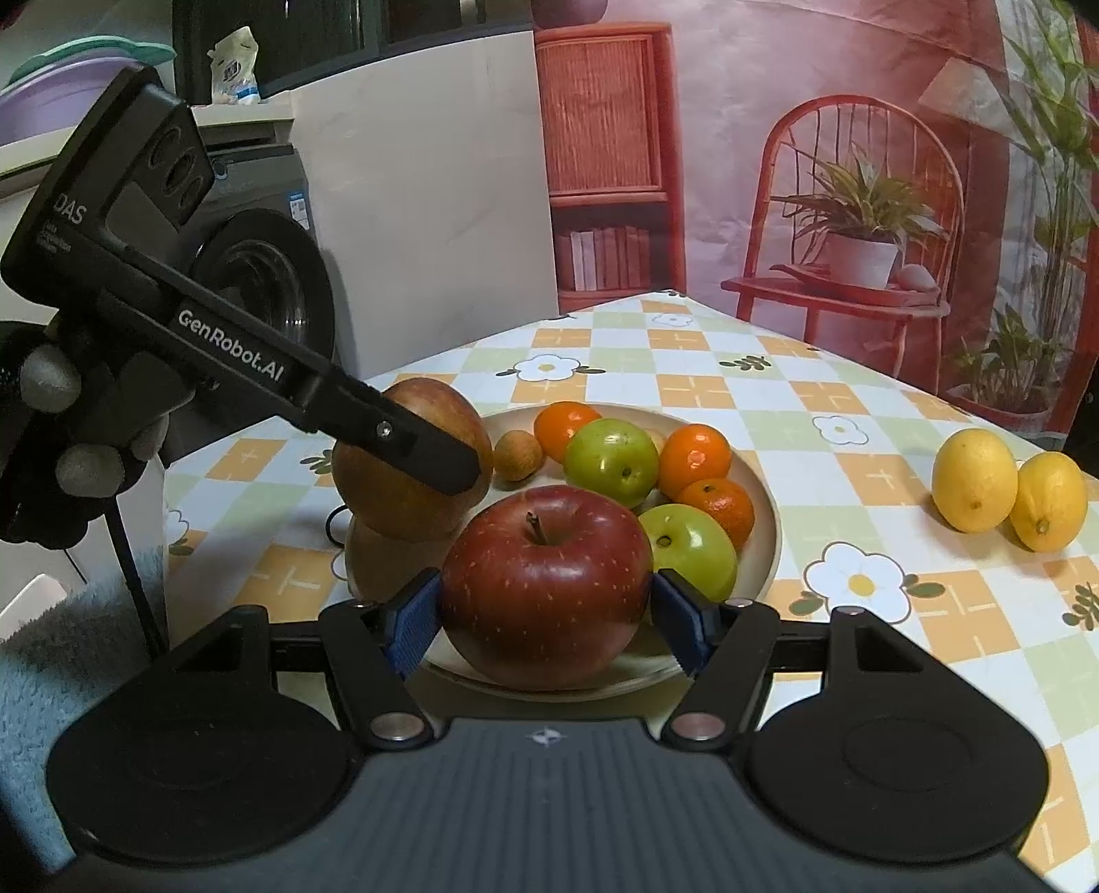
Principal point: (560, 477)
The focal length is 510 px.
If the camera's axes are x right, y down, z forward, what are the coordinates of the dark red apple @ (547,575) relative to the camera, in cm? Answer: (0.0, 2.8, 11.4)
